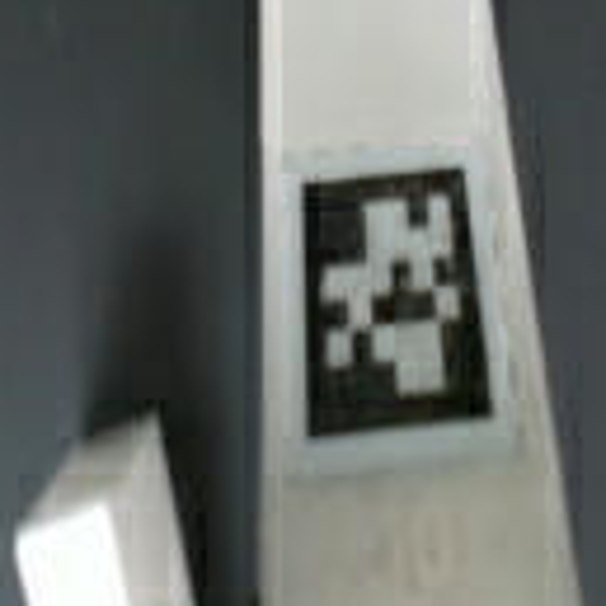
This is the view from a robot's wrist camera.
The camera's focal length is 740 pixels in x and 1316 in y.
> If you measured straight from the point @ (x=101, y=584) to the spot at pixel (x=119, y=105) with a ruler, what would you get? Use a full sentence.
The 3D distance between the point @ (x=101, y=584) and the spot at pixel (x=119, y=105) comes to 6.0 centimetres.
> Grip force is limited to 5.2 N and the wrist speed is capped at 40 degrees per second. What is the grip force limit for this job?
The grip force limit is 5.2 N.
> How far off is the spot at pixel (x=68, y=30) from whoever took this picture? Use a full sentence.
In camera coordinates, the spot at pixel (x=68, y=30) has a depth of 17.3 centimetres.
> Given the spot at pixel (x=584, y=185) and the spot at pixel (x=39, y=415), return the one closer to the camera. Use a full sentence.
Of the spot at pixel (x=584, y=185) and the spot at pixel (x=39, y=415), the shallower in depth is the spot at pixel (x=584, y=185).
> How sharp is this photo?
The photo is blurry and low in resolution.
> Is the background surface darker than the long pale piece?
Yes, it is darker.
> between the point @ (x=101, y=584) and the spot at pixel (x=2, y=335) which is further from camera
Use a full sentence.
For the point @ (x=101, y=584) versus the spot at pixel (x=2, y=335), the deeper object is the spot at pixel (x=2, y=335).
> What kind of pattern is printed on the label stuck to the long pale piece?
A black-and-white square-grid marker
